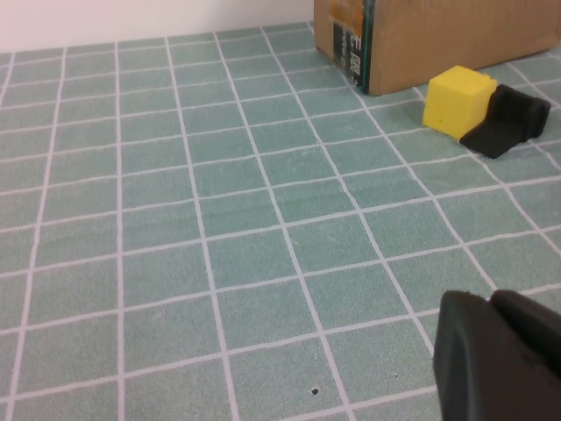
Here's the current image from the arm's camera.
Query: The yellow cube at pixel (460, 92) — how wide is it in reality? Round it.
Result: 4cm
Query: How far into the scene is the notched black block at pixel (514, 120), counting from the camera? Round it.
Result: 38cm
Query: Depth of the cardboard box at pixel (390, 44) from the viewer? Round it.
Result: 43cm
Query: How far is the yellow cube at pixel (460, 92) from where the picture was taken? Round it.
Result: 38cm
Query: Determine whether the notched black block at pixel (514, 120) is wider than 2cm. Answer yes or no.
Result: yes
